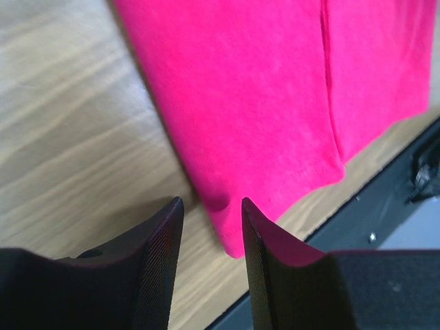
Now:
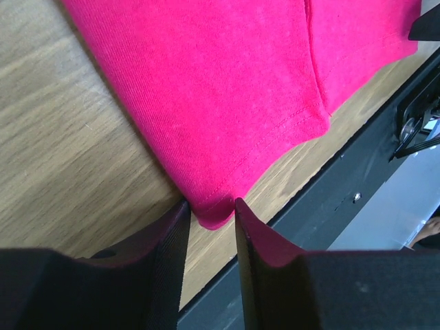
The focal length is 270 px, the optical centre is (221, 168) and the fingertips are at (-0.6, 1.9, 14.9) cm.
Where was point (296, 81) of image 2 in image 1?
[317, 137]
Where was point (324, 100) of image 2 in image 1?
[341, 152]
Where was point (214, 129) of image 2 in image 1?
[247, 176]
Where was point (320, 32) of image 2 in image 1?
[338, 98]
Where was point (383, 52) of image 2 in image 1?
[396, 110]
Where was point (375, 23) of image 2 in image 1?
[388, 87]
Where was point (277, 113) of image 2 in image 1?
[299, 163]
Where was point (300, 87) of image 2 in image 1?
[319, 142]
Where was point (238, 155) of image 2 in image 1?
[264, 196]
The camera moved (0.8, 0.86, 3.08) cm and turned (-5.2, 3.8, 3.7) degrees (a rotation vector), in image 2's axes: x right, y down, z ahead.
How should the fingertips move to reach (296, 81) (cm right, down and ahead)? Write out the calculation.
Same point in image 1: (317, 137)
Lens distortion: small
Without the rotation = (317, 137) rotated by (5.2, -3.8, -3.7) degrees = (296, 107)
Parallax in y = 107 - 81 = 26 px
Pixels from centre = 107 - 168 = -61 px
Depth = (focal length * move down - pixels from centre * move ahead) / parallax = (270 * 0.86 - (-61) * 3.08) / 26 = (232.2 - (-187.88)) / 26 = 420.08 / 26 = 16.2 cm
Right of the camera = (x - centre x) * depth / focal length = (296 - 221) * 16.2 / 270 = 4.5 cm
Down from the camera = (y - centre y) * depth / focal length = (81 - 168) * 16.2 / 270 = -5.2 cm
Offset = (right, down, depth) - fingertips = (4.5, -5.2, 16.2) - (-0.6, 1.9, 14.9) = (5.1, -7.1, 1.3) cm
If I closed now, would that point be between the fingertips? no
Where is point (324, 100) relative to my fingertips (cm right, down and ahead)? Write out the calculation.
Same point in image 1: (341, 152)
Lens distortion: small
Without the rotation = (341, 152) rotated by (5.2, -3.8, -3.7) degrees = (319, 121)
Parallax in y = 121 - 100 = 21 px
Pixels from centre = 121 - 168 = -47 px
Depth = (focal length * move down - pixels from centre * move ahead) / parallax = (270 * 0.86 - (-47) * 3.08) / 21 = (232.2 - (-144.76)) / 21 = 376.96 / 21 = 18.0 cm
Right of the camera = (x - centre x) * depth / focal length = (324 - 221) * 18.0 / 270 = 6.9 cm
Down from the camera = (y - centre y) * depth / focal length = (100 - 168) * 18.0 / 270 = -4.5 cm
Offset = (right, down, depth) - fingertips = (6.9, -4.5, 18.0) - (-0.6, 1.9, 14.9) = (7.5, -6.4, 3.1) cm
If I closed now, would that point be between the fingertips? no
